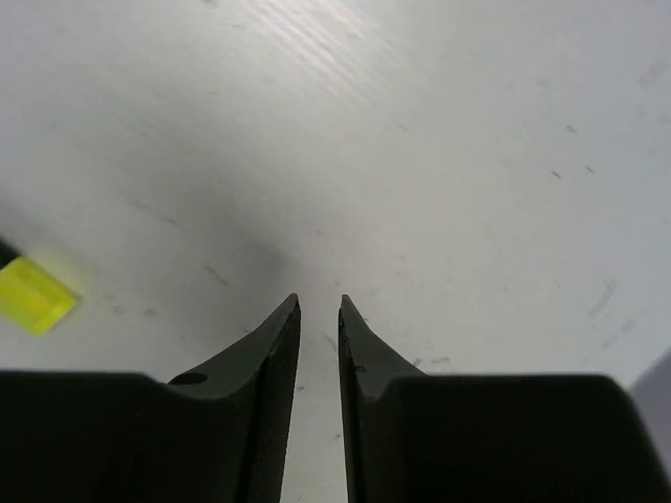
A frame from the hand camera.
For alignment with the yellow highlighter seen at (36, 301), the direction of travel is left.
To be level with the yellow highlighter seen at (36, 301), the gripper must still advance 2.0 cm.
